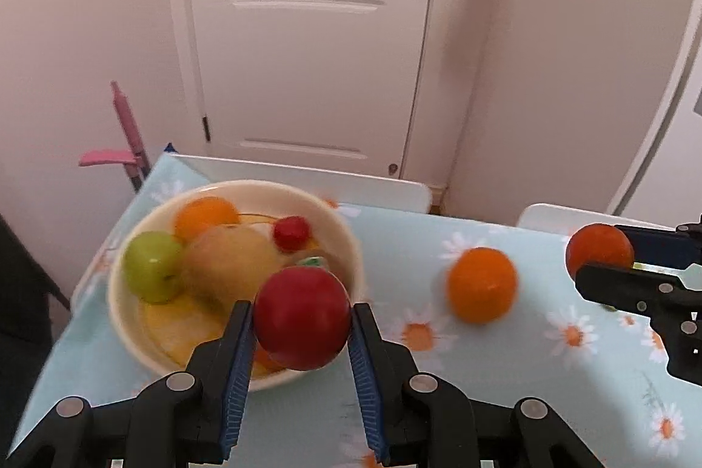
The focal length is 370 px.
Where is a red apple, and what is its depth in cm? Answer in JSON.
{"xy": [300, 310], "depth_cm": 10.5}
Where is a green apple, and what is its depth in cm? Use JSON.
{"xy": [153, 255], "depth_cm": 25.8}
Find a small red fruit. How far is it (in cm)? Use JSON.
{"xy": [291, 233], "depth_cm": 31.0}
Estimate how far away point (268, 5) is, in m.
1.01
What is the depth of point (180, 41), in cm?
112.3
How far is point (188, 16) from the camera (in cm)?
106.1
